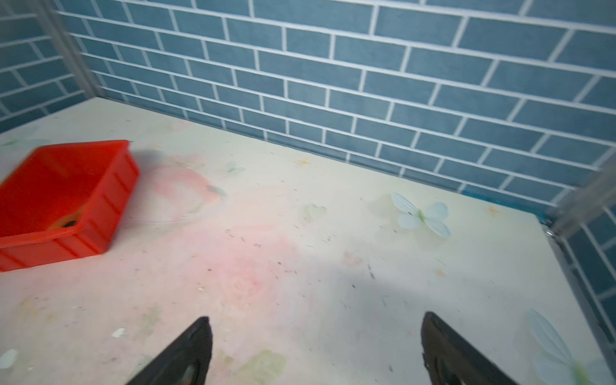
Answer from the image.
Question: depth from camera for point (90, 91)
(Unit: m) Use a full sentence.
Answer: The distance from the camera to point (90, 91) is 0.614 m.

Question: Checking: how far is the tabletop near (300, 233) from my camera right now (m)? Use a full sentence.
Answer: The camera sees the tabletop near (300, 233) at a depth of 0.349 m.

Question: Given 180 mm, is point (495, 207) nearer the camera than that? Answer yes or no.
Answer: no

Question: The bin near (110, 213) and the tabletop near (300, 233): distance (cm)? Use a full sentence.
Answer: The tabletop near (300, 233) lies at a distance from the bin near (110, 213) of about 28.4 cm.

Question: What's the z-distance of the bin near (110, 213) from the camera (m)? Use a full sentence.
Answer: The bin near (110, 213) appears at a camera distance of 0.320 m.

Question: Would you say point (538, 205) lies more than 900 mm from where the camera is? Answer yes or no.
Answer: no

